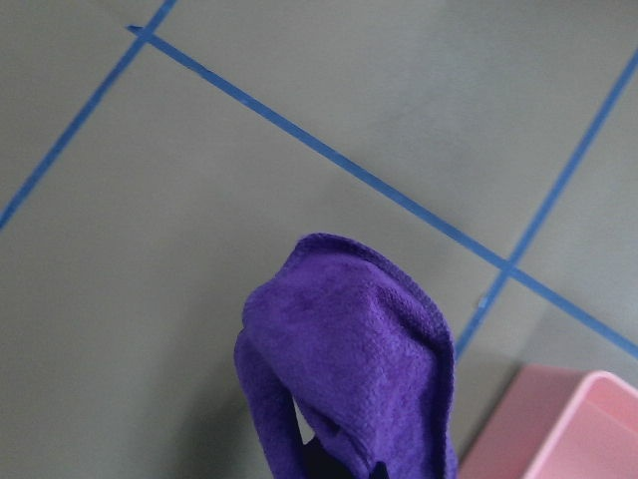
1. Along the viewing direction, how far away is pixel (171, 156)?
Around 0.419 meters.
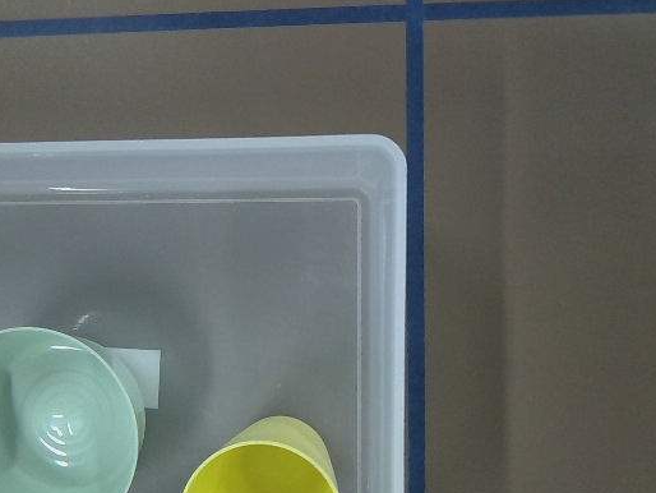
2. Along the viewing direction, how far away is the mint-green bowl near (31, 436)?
Around 0.342 meters.
